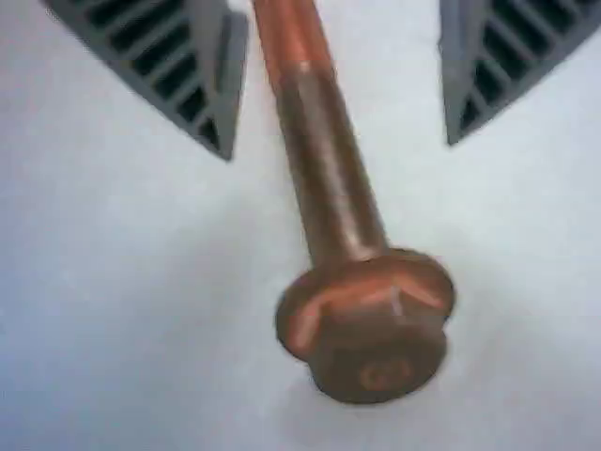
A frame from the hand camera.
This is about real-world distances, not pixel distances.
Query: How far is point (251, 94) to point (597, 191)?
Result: about 10.8 centimetres
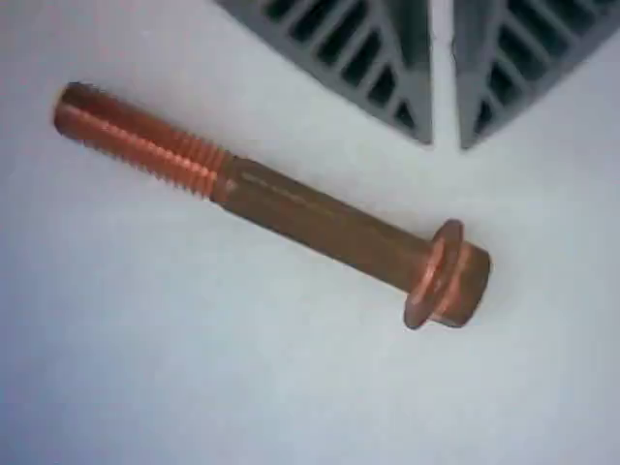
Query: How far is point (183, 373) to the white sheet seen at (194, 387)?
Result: about 0.7 centimetres
